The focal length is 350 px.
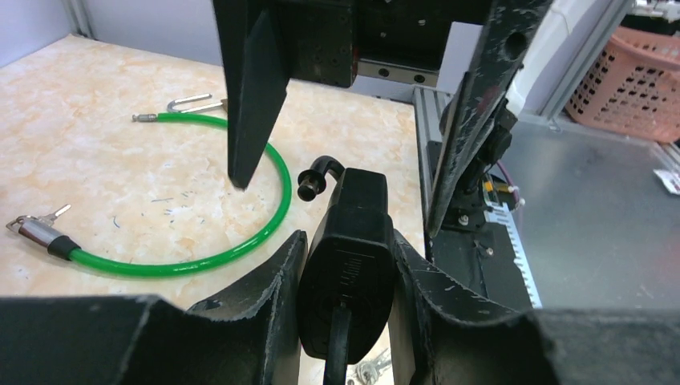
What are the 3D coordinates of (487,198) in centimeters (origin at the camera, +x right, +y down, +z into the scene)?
(21.5, 0.9, 52.2)

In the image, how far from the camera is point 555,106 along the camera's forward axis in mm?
733

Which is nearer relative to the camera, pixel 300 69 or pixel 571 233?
pixel 300 69

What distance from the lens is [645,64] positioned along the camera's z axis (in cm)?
64.2

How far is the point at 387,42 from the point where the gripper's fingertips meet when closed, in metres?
0.11

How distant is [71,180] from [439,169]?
1.528 ft

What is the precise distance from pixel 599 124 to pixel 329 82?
786 mm

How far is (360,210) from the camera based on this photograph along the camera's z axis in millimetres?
120

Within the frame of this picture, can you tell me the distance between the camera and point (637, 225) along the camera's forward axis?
53.2 centimetres

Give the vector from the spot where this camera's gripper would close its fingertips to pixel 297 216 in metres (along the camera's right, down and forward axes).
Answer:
(-0.061, 0.012, 0.290)

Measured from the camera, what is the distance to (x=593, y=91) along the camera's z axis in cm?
71.3

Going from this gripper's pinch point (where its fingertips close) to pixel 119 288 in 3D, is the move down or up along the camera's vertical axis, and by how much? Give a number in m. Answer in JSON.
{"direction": "down", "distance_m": 0.074}

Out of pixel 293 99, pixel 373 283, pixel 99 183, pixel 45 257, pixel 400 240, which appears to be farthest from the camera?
pixel 293 99

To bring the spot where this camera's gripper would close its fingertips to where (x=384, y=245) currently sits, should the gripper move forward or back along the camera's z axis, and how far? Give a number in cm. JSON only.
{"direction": "back", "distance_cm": 4.5}

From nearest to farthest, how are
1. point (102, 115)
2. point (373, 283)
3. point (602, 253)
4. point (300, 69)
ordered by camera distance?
point (373, 283) < point (300, 69) < point (602, 253) < point (102, 115)

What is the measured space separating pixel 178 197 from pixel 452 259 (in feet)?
1.15

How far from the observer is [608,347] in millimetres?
31

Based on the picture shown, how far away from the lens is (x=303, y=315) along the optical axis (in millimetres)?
107

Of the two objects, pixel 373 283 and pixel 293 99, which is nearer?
pixel 373 283

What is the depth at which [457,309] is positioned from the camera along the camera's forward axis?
6.8 cm

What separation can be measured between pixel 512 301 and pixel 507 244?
0.09m

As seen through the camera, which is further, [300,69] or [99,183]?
[99,183]

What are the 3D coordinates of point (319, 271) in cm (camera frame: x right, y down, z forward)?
(-0.8, 2.4, 10.4)

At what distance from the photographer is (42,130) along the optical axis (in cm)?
47.6

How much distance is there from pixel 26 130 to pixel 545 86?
0.90 m

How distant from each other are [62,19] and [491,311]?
0.94 m

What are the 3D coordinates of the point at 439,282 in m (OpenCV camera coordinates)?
(0.024, 0.023, 0.089)
